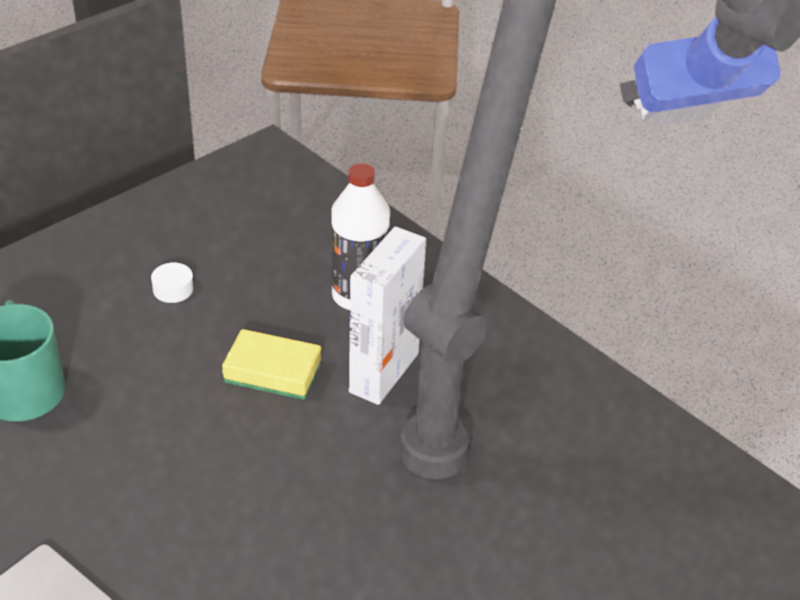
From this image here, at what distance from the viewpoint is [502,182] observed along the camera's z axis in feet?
3.542

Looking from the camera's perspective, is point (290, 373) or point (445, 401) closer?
point (445, 401)

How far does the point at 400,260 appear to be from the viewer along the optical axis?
4.205 ft

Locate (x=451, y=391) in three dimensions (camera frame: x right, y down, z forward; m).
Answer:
(0.052, 0.092, 1.221)

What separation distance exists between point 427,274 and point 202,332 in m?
0.294

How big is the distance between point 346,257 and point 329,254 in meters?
0.132

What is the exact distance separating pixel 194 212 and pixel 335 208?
0.283 meters

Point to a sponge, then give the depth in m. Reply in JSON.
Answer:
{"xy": [272, 364], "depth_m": 1.369}

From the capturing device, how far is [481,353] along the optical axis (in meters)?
1.434

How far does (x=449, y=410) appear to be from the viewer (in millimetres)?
1240

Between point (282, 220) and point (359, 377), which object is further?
point (282, 220)

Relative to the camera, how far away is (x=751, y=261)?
9.860 ft

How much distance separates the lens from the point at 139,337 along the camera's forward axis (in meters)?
1.433

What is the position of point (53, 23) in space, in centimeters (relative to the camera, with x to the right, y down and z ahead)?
(-106.6, -85.1, 373.3)

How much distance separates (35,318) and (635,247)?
77.29 inches

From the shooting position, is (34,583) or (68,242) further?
(68,242)

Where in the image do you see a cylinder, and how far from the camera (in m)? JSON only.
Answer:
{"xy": [172, 282], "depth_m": 1.475}

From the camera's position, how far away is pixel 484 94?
1038mm

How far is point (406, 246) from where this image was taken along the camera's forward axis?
4.263 ft
